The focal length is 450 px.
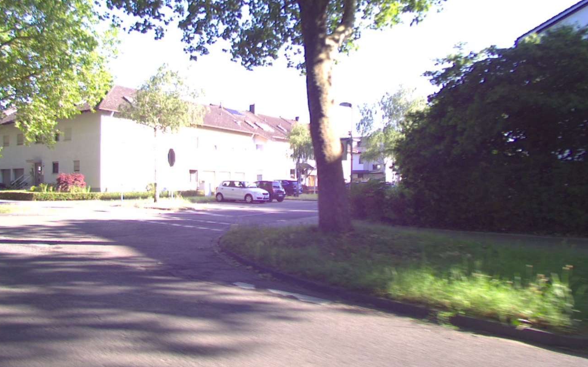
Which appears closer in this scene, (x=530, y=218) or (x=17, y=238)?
(x=17, y=238)

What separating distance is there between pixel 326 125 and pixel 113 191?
29.6 m

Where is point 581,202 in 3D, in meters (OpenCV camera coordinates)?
(7.60, 0.49, 13.09)

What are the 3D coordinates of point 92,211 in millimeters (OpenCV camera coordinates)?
(-9868, 1345, 21273)

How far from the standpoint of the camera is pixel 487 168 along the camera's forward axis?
45.1ft

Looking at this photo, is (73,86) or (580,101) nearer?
(580,101)

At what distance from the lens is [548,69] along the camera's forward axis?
1160 cm

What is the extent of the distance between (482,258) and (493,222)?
6.30m

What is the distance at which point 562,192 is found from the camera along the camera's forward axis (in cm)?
1229

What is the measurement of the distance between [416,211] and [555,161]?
161 inches

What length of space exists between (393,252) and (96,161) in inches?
1227

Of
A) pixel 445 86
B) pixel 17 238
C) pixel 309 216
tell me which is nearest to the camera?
pixel 17 238

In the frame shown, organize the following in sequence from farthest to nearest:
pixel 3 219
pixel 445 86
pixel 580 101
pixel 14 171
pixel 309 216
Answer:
pixel 14 171 → pixel 309 216 → pixel 3 219 → pixel 445 86 → pixel 580 101

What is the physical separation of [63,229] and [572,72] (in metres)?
14.5

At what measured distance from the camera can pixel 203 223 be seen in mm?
16728

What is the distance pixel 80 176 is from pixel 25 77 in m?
10.0

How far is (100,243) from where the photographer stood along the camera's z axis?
1028 cm

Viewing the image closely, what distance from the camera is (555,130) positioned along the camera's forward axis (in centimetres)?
1269

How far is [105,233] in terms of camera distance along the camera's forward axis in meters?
12.9

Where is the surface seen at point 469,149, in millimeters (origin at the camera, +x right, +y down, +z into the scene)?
(4163, -789, 11464)

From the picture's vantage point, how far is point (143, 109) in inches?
968

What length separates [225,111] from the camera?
53.8 meters
